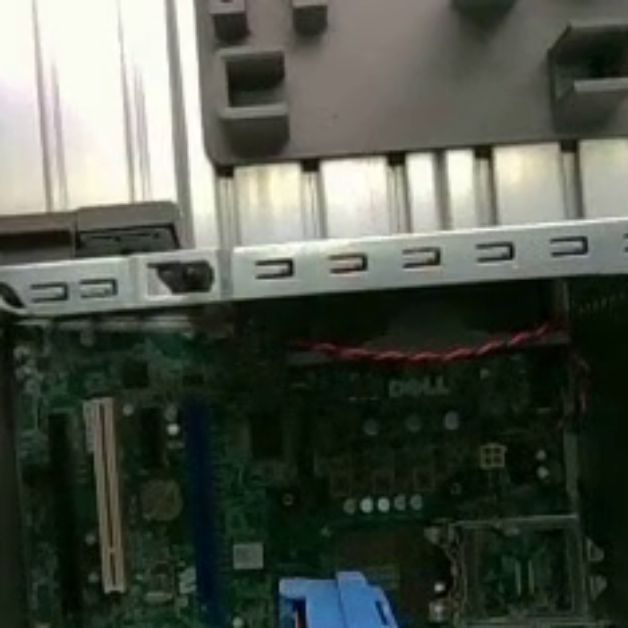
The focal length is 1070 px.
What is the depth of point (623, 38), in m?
0.45
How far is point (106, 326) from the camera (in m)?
0.48
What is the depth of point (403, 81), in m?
0.48
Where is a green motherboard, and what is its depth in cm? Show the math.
Position in the image: (205, 462)
Edges: (29, 602), (589, 561)
Span in the image = √((589 − 29)² + (602 − 561)²) = 561 px
Real span ≈ 24.8 cm
Distance = focal length × real span ÷ span in the image = 1070 × 24.8 ÷ 561 = 47.3 cm
